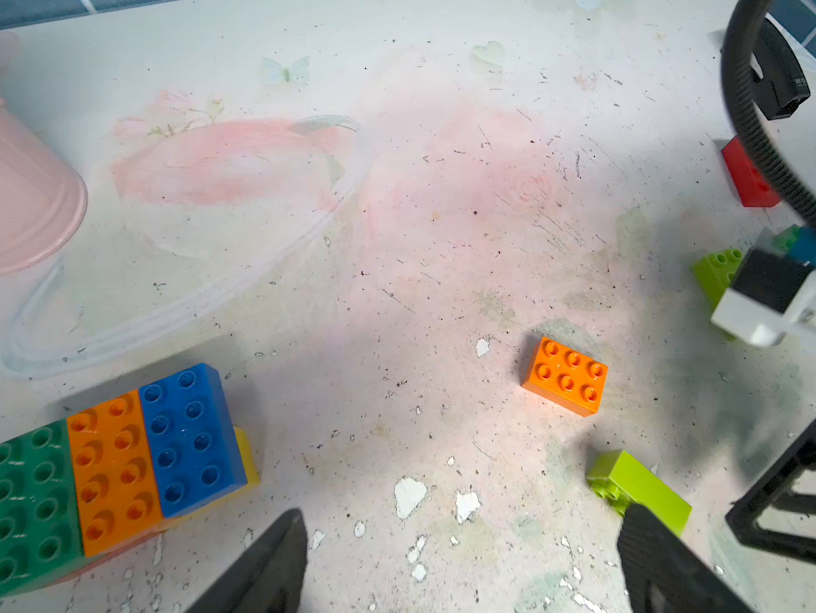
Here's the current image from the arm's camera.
the orange brick at pixel (566, 378) width across (centimetres) = 4.7
the lime-green studded plastic brick at pixel (620, 479) observed depth (centimetres) = 22.6
